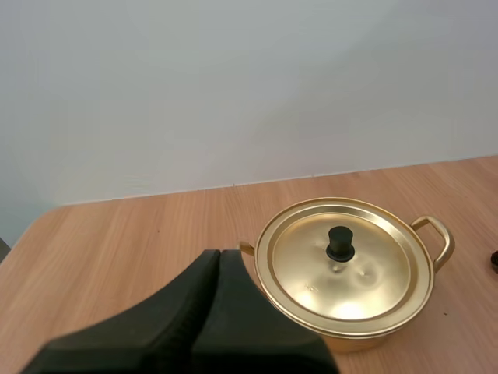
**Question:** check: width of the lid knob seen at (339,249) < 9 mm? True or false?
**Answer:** False

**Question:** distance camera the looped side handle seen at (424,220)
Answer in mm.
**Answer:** 310 mm

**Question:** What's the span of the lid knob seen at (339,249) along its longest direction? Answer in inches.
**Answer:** 1.3 in

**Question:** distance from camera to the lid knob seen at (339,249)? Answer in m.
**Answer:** 0.287 m

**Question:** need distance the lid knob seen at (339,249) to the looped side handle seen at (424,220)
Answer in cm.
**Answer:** 10.1 cm

